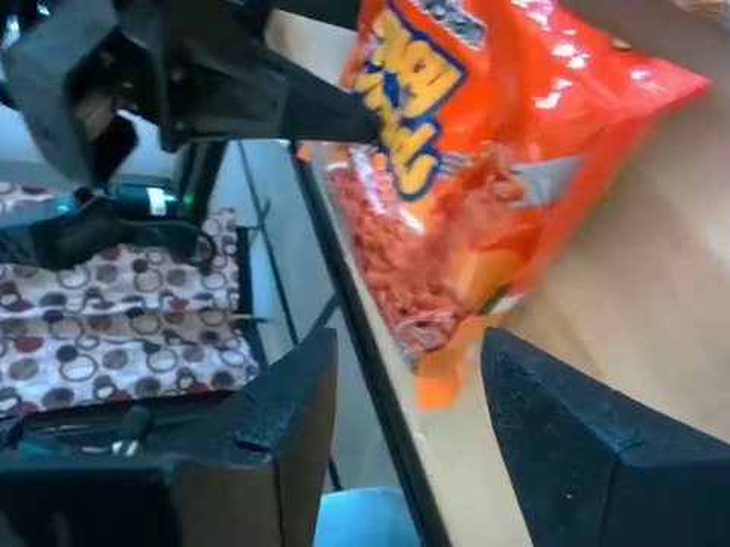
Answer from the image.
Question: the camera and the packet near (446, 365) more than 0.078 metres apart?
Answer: yep

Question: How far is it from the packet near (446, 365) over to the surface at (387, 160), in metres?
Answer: around 0.078 metres

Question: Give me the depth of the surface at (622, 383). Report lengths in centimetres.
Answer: around 13.7 centimetres

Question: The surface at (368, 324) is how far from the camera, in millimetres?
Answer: around 250 millimetres

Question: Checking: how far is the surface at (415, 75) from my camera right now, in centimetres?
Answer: around 16.5 centimetres

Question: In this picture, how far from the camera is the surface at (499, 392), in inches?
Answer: around 3.8 inches

